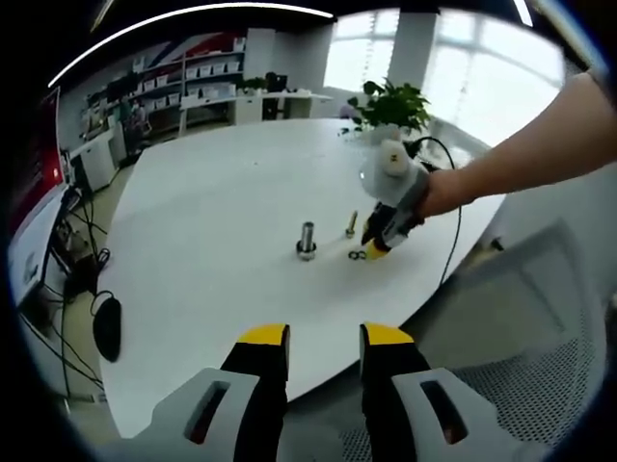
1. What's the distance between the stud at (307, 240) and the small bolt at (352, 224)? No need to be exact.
106 millimeters.
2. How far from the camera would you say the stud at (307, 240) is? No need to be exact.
327 millimeters.
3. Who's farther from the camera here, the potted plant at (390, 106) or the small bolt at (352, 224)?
The potted plant.
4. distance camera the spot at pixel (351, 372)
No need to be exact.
222 millimeters.
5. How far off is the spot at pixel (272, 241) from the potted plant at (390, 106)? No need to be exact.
862 millimeters.
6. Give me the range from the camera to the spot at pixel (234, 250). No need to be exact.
342 millimeters.
